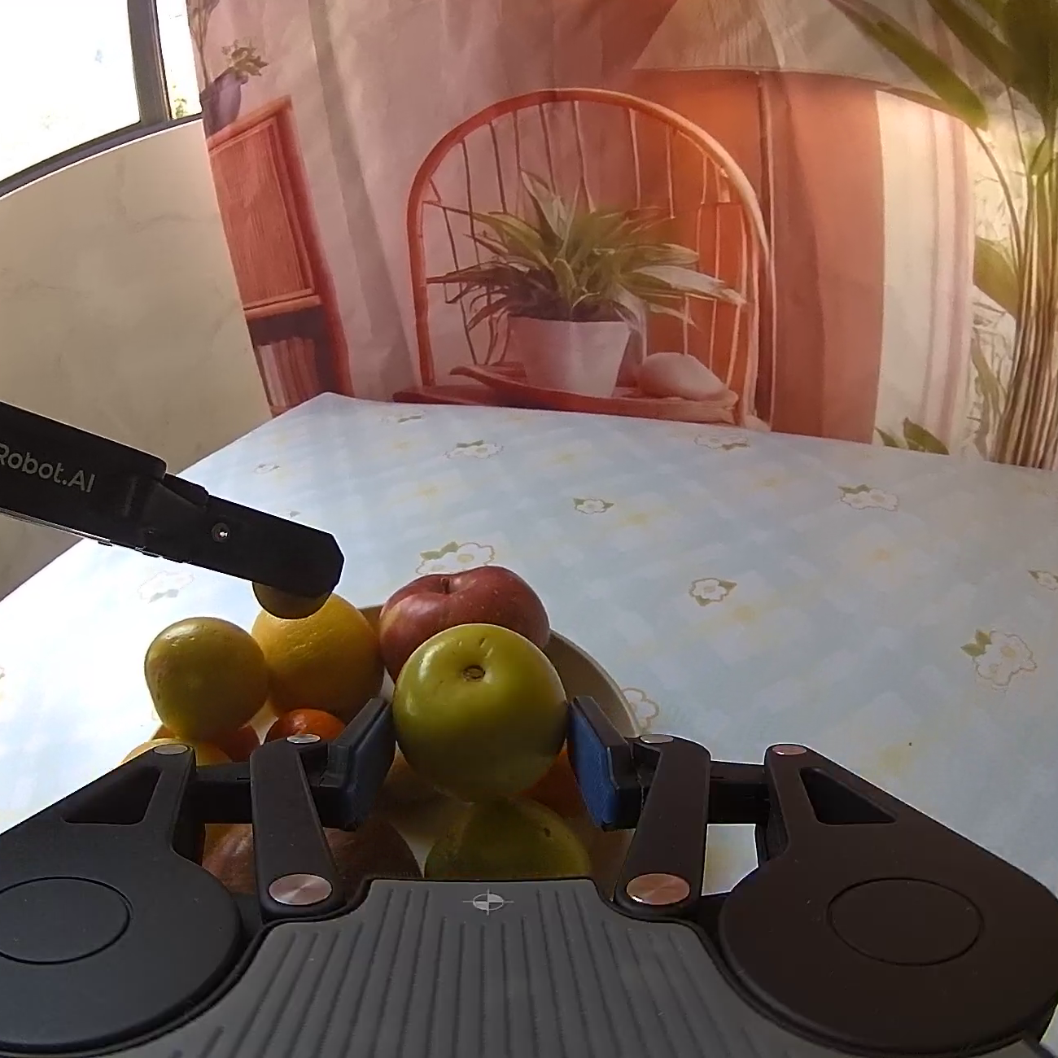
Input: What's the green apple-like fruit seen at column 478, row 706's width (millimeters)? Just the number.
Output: 39
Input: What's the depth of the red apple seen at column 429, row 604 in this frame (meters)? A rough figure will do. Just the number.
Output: 0.22
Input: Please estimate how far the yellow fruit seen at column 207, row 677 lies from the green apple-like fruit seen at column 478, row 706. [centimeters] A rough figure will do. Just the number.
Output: 11
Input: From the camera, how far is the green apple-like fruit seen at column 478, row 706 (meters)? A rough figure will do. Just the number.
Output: 0.13
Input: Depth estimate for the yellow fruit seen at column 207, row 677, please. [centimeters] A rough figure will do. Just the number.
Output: 19
